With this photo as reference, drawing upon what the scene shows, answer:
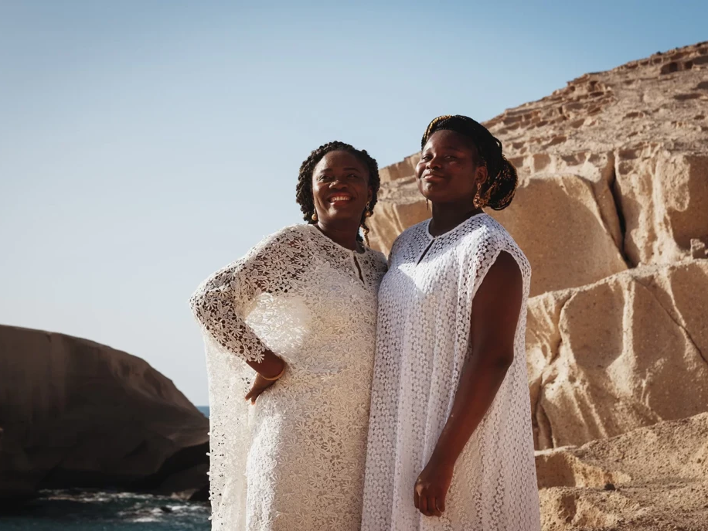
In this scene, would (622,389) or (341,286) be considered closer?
(341,286)

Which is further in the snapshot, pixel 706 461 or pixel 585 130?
pixel 585 130

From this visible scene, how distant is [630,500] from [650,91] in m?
8.06

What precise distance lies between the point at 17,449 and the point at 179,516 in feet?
11.2

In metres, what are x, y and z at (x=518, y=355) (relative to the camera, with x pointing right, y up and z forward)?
(0.56, -0.31, 2.59)

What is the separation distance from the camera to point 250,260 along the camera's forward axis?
281 centimetres

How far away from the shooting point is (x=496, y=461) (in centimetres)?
248

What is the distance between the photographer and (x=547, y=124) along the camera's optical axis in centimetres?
1093

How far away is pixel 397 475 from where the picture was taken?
2.55 meters

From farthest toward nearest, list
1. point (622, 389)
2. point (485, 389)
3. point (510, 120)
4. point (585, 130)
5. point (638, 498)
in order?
point (510, 120)
point (585, 130)
point (622, 389)
point (638, 498)
point (485, 389)

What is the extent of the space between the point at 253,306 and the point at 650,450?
294 centimetres

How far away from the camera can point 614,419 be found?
19.3 feet

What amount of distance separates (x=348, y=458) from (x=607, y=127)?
790 cm

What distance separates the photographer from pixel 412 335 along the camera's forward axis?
8.60 feet

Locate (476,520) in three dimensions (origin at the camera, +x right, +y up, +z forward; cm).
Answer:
(39, -82, 246)

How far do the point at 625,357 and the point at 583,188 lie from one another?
2.78 meters

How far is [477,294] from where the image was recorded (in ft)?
8.12

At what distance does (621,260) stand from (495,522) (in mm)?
5885

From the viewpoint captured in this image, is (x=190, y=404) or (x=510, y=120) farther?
(x=190, y=404)

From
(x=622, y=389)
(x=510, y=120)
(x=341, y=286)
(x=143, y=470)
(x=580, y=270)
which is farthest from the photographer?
(x=143, y=470)

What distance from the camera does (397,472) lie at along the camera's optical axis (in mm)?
2553

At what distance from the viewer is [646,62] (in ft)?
40.4

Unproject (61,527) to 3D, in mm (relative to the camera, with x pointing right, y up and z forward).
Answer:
(-4832, -4328, 12634)
